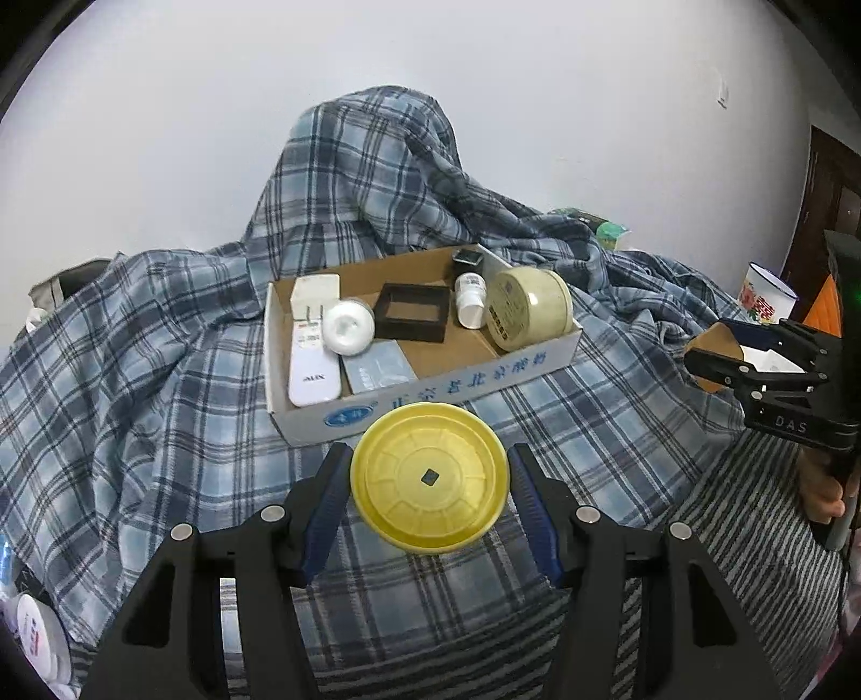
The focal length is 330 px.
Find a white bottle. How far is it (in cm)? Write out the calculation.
Pixel: (348, 327)
Endpoints: (348, 299), (348, 356)
Size in the image = 356 - 299 = 57 px
Actual size ≈ 4.1 cm
Distance = focal length × actual size / size in the image = 330 × 4.1 / 57 = 23.7 cm
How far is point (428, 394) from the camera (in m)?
0.218
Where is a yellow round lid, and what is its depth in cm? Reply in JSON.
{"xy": [429, 477], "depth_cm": 11.7}
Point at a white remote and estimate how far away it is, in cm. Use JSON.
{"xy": [315, 353], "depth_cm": 25.7}
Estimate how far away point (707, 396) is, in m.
0.228
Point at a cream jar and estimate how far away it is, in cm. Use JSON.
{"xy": [530, 310], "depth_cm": 23.3}
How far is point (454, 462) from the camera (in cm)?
12.0
